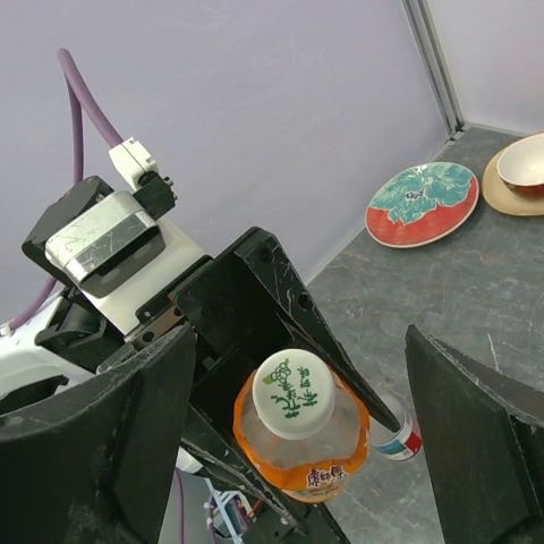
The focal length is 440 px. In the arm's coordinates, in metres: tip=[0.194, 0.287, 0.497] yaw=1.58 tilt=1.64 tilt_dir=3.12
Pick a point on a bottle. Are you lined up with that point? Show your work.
Bottle: pixel (299, 422)
Going straight down, the gripper lands at: (327, 363)
Gap right in the picture: about -0.013 m
Gap up in the picture: about -0.018 m
Picture right, in the arm's axes = (cos(yaw), sin(yaw)) = (cos(1.58), sin(1.58)) = (-0.009, 1.000)
Picture up, in the arm's axes = (-sin(yaw), cos(yaw)) = (-1.000, -0.009)
Move = gap right * picture right + gap up * picture up = -0.013 * (-0.009, 1.000) + (-0.018) * (-1.000, -0.009) = (0.018, -0.013) m
New position = tip + move = (0.194, 0.287) + (0.018, -0.013) = (0.212, 0.274) m
Distance to move = sqrt(0.018^2 + (-0.013)^2) = 0.022 m
Lined up (within 0.02 m)? 0.022 >= 0.02, so no
